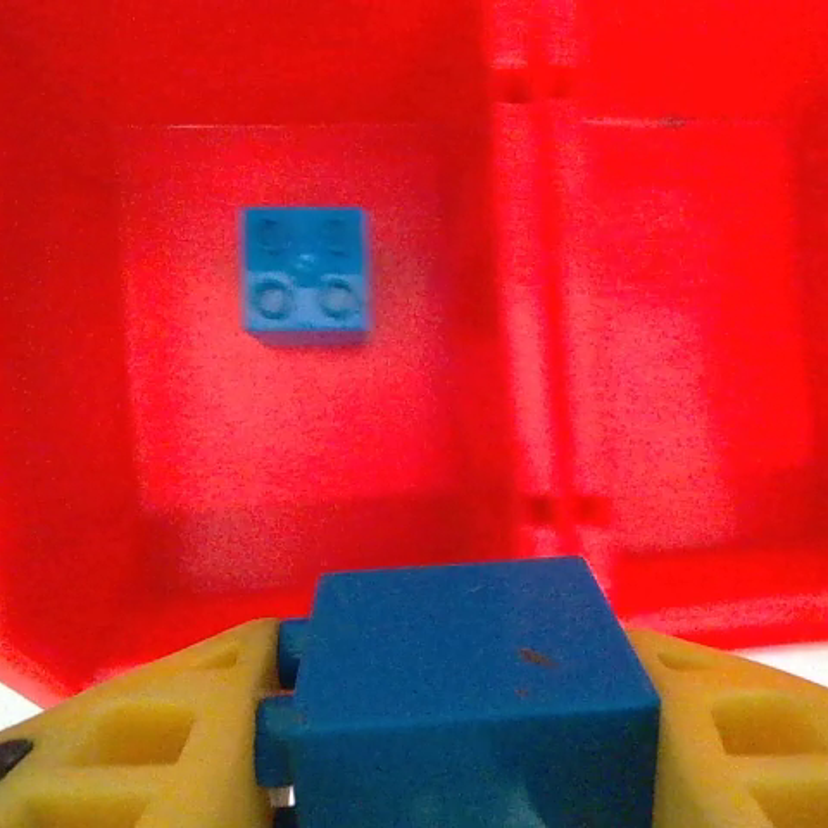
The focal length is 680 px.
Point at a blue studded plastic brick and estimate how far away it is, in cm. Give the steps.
Position in the image: (470, 697)
Edges: (294, 693), (656, 693)
Span in pixels = 656 - 294 = 362 px
Physical span ≈ 3.7 cm
Depth = focal length * physical span / span in pixels = 680 * 3.7 / 362 = 7.0 cm
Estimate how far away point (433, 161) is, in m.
0.211
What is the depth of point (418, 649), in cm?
7.5
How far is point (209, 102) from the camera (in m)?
0.189
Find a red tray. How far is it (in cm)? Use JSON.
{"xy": [680, 349], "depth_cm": 22.3}
